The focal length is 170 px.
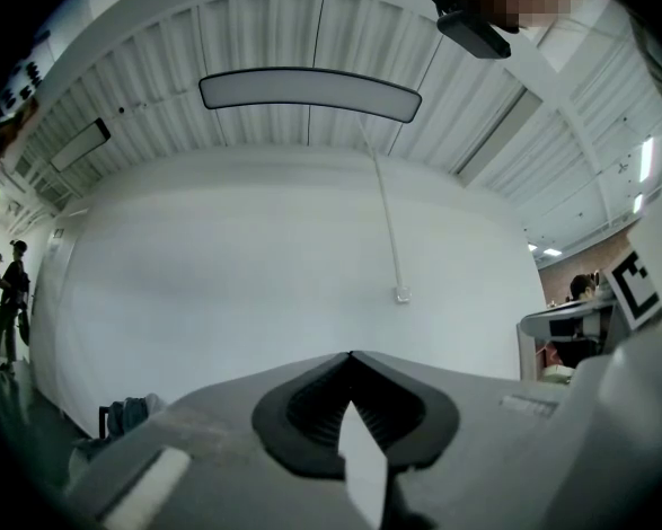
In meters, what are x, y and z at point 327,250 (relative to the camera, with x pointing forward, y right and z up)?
(0.878, -0.018, 0.073)

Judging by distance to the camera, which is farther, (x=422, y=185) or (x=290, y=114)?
(x=422, y=185)

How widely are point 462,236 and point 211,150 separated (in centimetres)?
207.3

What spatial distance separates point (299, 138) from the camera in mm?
1131

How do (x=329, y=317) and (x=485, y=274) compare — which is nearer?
(x=329, y=317)

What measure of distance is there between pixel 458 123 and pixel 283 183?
1367 millimetres

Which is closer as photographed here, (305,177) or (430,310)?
(430,310)

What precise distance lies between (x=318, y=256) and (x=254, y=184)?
64.5 cm

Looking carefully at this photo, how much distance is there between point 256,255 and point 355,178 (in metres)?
0.817

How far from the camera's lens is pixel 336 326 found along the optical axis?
755 millimetres

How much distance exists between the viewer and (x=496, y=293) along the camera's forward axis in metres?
0.920

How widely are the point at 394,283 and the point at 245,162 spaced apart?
127.0 centimetres

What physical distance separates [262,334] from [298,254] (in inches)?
16.40

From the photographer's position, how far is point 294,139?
3.740ft

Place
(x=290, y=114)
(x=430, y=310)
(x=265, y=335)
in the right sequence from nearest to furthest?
(x=265, y=335), (x=430, y=310), (x=290, y=114)

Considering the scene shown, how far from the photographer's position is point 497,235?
113.4cm

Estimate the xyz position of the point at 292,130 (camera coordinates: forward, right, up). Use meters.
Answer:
(1.064, -0.299, 1.002)

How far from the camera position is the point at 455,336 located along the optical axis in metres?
0.788

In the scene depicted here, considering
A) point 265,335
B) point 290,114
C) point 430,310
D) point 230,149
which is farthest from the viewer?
point 230,149

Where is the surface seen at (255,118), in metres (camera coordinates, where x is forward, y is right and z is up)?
(0.949, -0.556, 1.040)

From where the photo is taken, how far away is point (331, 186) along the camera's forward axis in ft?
3.402

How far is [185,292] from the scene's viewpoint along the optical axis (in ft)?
2.353

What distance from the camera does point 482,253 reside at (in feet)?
3.363
